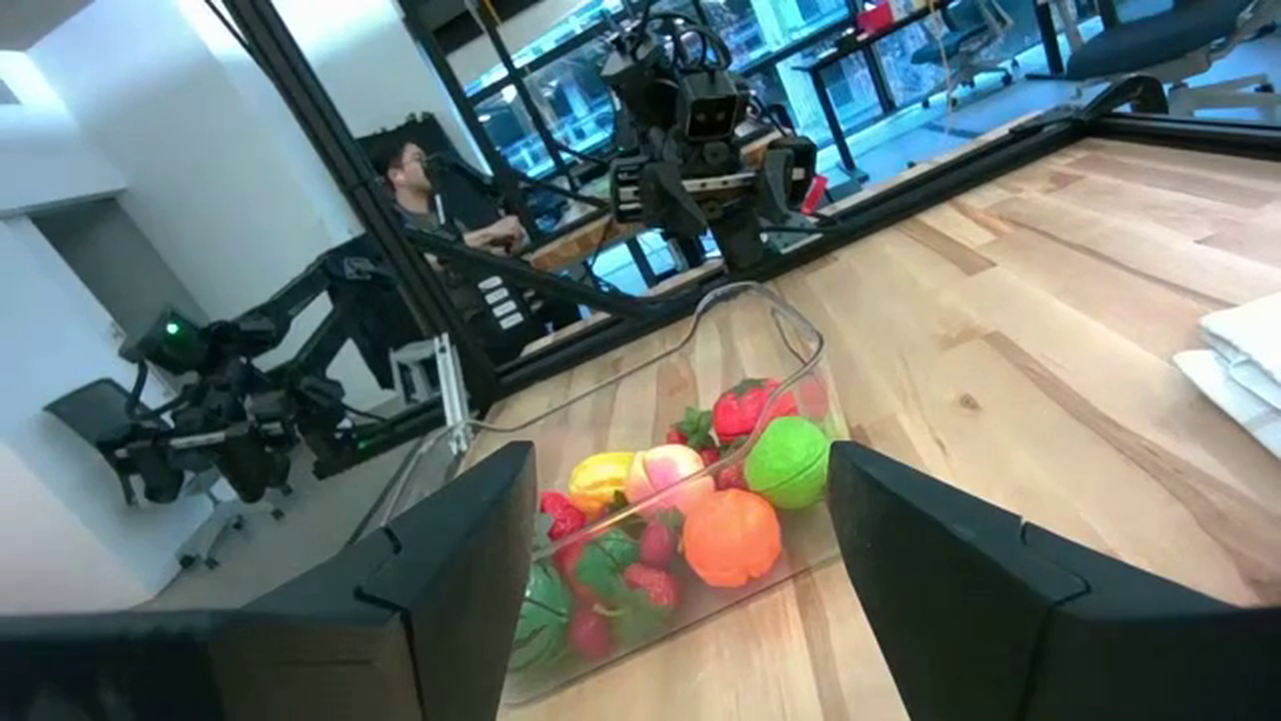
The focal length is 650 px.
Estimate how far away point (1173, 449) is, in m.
0.291
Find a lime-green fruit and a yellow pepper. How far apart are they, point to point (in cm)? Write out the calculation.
Lime-green fruit: at (785, 469), depth: about 30.3 cm
Yellow pepper: at (597, 477), depth: about 37.3 cm
Gap in the image plane: about 9.3 cm
Depth gap = 37.3 - 30.3 = 7.0 cm
Total distance = sqrt(gap in the image plane^2 + depth gap^2) = sqrt(9.3^2 + 7.0^2) = 11.6 cm
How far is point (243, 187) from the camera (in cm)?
371.1
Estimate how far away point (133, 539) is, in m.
3.597
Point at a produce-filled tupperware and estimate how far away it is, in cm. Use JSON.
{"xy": [731, 503], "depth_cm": 30.5}
